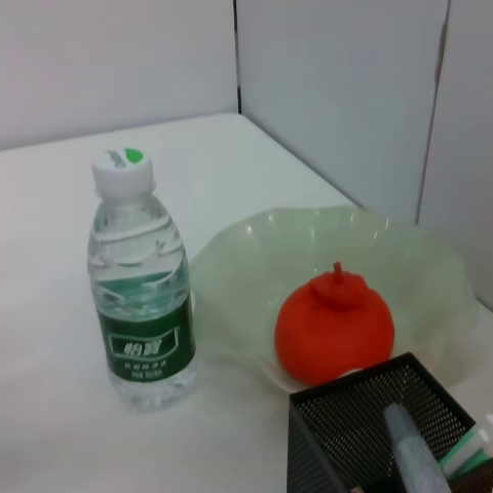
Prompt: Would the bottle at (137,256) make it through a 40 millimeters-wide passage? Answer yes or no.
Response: No.

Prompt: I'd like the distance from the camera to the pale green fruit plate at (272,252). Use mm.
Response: Roughly 536 millimeters.

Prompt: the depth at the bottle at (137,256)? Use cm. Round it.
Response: Roughly 37 centimeters.

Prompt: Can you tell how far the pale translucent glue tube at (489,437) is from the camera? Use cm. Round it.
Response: Roughly 27 centimeters.

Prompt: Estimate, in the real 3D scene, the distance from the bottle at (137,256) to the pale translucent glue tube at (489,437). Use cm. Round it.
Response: Roughly 22 centimeters.

